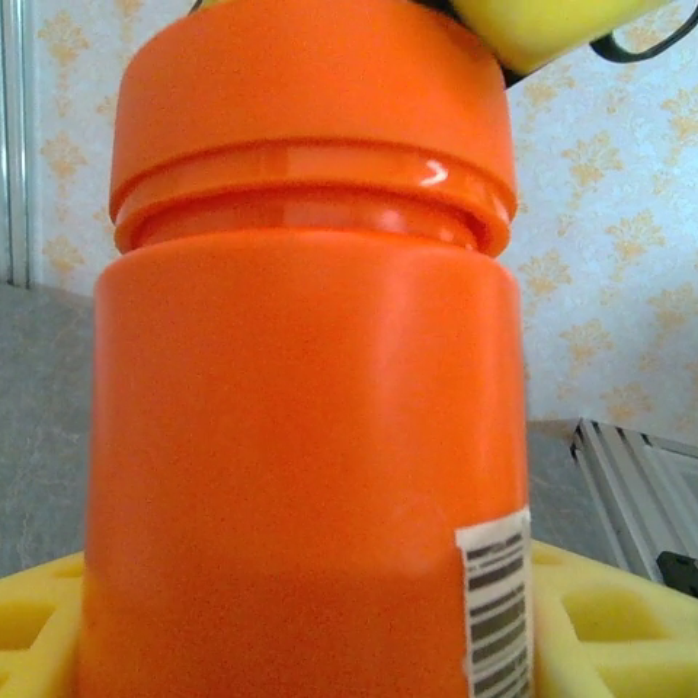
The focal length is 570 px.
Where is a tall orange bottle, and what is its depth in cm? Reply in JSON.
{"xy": [309, 391], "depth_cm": 4.9}
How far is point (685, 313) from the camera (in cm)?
61.3
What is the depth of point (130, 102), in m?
0.061
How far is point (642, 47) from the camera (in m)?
0.480
